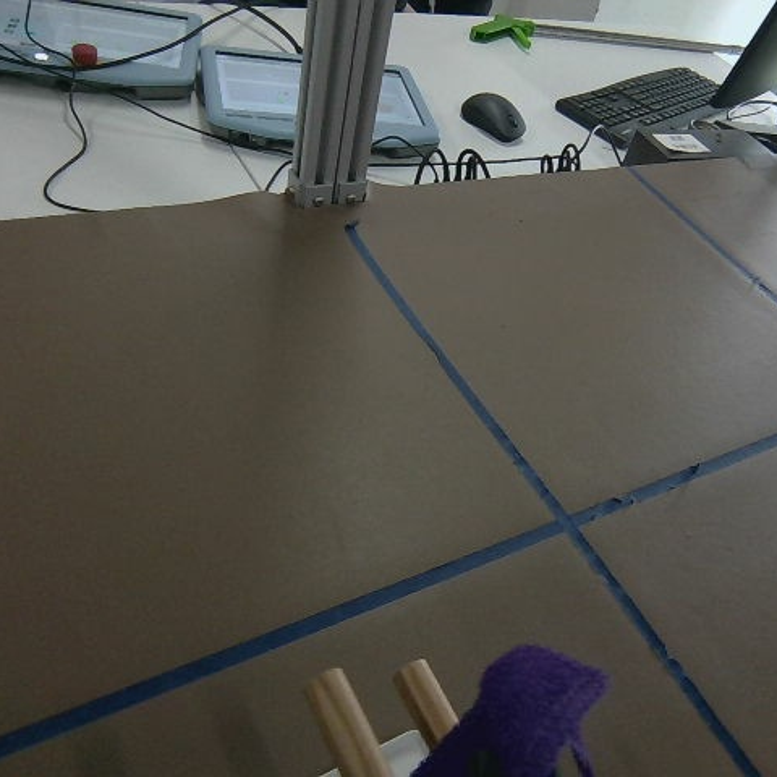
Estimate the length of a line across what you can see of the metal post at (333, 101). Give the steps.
Real size ≈ 6.5 cm
Edge pixels: (299, 98), (377, 106)
Apparent size = √((377 - 299)² + (106 - 98)²) = 78 px
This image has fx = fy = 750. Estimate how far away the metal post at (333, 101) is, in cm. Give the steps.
Depth = focal length · real size / apparent size = 750 · 6.5 / 78 = 62.5 cm
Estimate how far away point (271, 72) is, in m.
1.02
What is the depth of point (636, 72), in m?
1.47
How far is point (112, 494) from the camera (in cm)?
43.8
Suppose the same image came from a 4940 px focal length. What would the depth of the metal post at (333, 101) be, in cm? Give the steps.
Depth = focal length · real size / apparent size = 4940 · 6.5 / 78 = 411.7 cm
